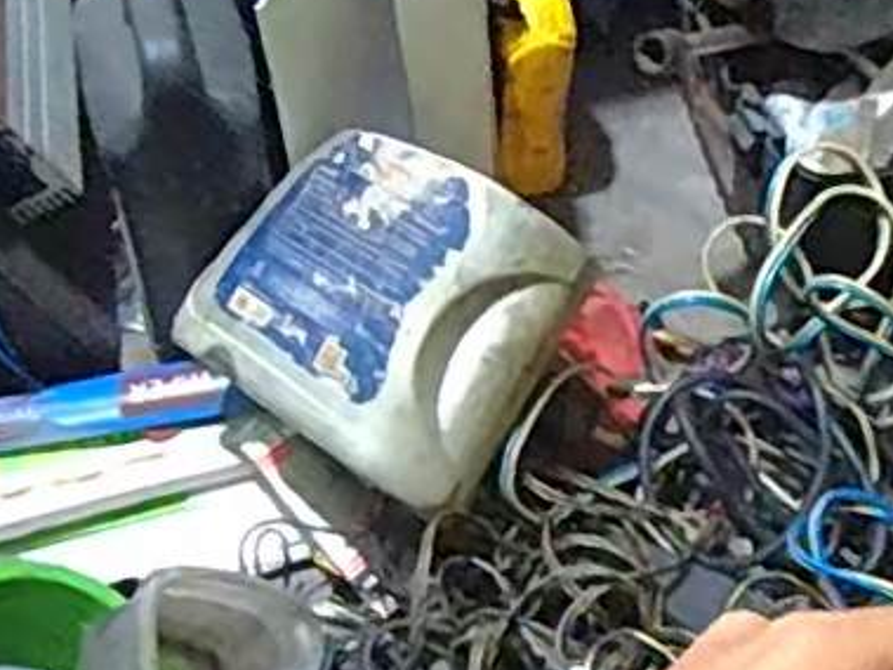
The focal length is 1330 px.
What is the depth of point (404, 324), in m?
0.815
